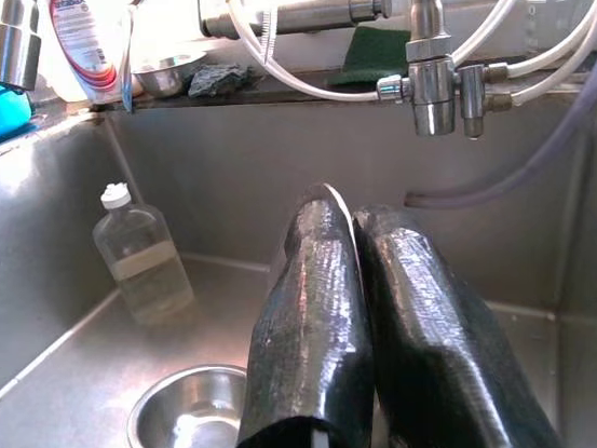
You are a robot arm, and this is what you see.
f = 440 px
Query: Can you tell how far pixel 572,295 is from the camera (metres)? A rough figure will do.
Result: Maybe 0.31 m.
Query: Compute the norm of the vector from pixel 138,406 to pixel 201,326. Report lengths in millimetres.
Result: It comes to 134 mm.
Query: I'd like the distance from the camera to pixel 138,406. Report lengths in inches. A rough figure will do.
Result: About 15 in from the camera.
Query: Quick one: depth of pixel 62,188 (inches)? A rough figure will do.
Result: That's 20 in.
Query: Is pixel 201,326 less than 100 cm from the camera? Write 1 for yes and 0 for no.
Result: 1
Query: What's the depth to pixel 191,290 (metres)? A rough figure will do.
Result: Maybe 0.54 m.
